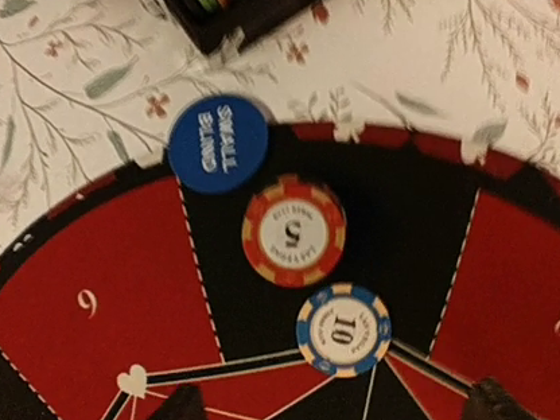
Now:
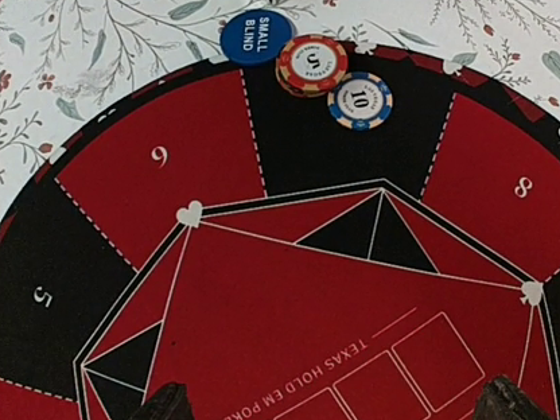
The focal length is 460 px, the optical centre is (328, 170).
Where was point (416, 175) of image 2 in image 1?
[423, 323]
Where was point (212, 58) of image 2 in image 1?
[139, 158]
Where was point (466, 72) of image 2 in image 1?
[492, 156]
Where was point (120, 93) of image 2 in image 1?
[35, 211]
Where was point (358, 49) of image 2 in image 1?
[339, 133]
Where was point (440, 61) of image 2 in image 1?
[457, 143]
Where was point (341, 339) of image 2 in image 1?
out of view
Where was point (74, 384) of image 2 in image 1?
out of view
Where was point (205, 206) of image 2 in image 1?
[149, 372]
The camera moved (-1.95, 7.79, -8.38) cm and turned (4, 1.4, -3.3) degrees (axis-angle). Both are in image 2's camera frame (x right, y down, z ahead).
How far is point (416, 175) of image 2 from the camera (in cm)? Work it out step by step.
Same point in image 1: (423, 323)
Lens distortion: too large to triangulate
Depth by eye: about 26.7 cm
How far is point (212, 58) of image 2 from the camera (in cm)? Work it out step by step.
Same point in image 1: (139, 158)
Lens distortion: too large to triangulate
Depth by eye: about 29.1 cm
